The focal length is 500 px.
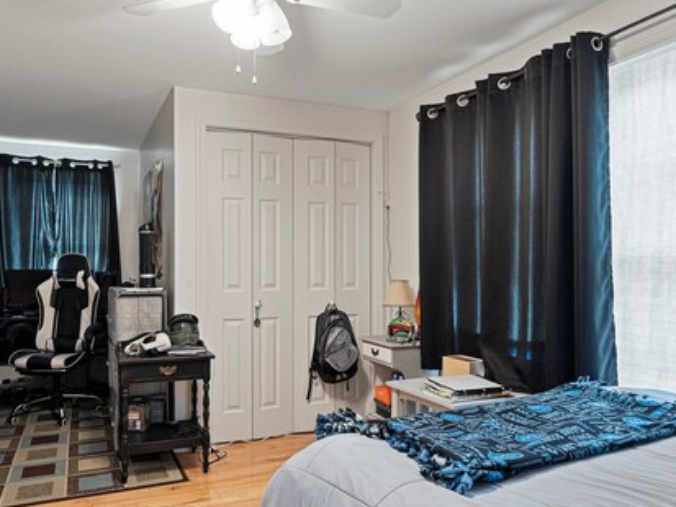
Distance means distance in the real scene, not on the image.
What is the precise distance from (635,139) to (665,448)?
5.40 ft

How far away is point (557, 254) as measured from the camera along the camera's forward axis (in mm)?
2590

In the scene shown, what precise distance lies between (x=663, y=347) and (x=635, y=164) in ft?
2.75

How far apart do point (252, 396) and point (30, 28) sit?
2764 mm

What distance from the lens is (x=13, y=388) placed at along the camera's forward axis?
4546 millimetres

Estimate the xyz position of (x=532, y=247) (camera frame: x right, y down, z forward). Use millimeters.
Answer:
(1009, -24, 2787)

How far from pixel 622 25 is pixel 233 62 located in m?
2.07

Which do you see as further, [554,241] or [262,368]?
[262,368]

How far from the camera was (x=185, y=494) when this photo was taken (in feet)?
8.95

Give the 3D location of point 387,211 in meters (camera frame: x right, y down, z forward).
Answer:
(0.39, -0.34, 4.27)

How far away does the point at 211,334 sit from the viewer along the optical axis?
3.58 metres

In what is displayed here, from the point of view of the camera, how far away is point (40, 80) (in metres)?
3.34

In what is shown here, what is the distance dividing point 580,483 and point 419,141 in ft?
9.60

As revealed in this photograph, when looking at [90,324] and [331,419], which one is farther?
[90,324]

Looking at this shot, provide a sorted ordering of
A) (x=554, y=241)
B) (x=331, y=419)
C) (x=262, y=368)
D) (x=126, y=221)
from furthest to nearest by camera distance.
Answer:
(x=126, y=221) > (x=262, y=368) > (x=554, y=241) > (x=331, y=419)

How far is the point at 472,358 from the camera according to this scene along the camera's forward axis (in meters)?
3.06

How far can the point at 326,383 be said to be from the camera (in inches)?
158

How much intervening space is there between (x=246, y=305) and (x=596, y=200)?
233 cm

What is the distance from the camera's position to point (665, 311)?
2.39 m

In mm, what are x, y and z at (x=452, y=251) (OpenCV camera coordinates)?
(731, -10, 3397)

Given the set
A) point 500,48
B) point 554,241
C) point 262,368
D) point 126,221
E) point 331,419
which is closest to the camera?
point 331,419

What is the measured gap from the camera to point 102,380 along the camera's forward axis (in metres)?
4.85
